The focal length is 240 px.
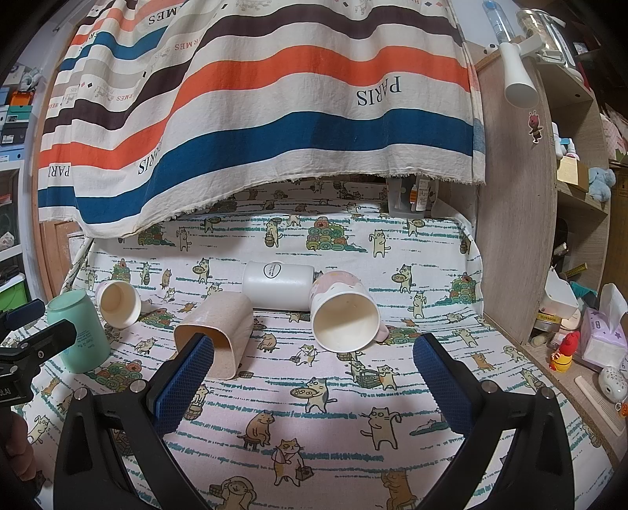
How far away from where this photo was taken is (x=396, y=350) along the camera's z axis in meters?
0.291

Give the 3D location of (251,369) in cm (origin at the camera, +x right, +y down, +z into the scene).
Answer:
(-7.2, 11.9, 25.0)

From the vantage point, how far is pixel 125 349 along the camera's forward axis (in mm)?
248

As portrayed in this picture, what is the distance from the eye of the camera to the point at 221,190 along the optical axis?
351 millimetres

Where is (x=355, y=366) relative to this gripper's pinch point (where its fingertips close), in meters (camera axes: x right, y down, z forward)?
(0.047, 0.082, 0.133)

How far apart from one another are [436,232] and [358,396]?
1.125ft

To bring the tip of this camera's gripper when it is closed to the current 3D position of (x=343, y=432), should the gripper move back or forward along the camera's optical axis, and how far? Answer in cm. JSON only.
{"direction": "forward", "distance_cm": 4.0}

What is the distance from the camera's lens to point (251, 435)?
162 mm

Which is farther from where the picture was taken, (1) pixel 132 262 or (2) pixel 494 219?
(1) pixel 132 262

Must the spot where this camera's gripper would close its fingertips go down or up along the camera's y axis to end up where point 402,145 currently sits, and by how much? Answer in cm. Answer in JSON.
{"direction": "up", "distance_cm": 23.1}

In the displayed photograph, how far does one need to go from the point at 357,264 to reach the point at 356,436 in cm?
31.3

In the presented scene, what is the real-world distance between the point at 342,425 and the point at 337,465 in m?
0.043

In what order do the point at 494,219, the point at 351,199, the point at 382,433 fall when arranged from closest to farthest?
the point at 382,433 → the point at 494,219 → the point at 351,199

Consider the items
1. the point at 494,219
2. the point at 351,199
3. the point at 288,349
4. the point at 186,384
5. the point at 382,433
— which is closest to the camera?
the point at 186,384

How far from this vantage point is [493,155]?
1.017ft

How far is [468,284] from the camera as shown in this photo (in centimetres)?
42.4

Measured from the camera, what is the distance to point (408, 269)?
1.385ft

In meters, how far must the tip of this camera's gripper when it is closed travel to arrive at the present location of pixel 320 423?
0.115

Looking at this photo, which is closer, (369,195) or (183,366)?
(183,366)

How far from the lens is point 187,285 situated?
44.8cm

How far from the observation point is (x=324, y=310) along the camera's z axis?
29.4cm

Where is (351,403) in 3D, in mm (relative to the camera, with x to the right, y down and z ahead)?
(36, 134, 204)

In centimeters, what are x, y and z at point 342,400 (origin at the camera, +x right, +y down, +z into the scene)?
(2.7, 13.2, 20.8)

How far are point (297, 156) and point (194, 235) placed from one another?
0.870 ft

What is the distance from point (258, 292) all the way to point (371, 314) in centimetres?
17.5

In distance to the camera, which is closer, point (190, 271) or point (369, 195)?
point (190, 271)

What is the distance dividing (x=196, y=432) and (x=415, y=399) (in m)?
0.212
